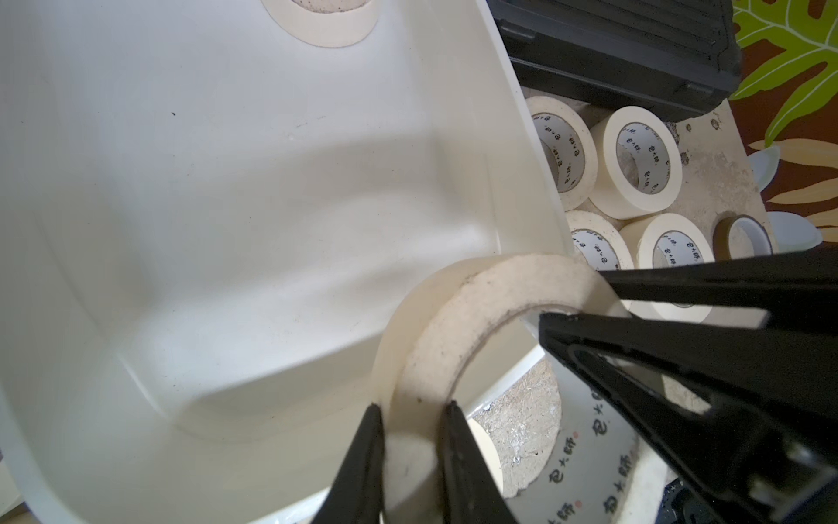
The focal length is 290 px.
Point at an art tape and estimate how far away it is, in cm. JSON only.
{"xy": [630, 193], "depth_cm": 31.8}
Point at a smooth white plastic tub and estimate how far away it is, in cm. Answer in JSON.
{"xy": [242, 180], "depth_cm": 24.6}
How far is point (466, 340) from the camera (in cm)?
9.1
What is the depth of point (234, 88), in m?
0.25
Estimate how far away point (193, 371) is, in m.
0.22
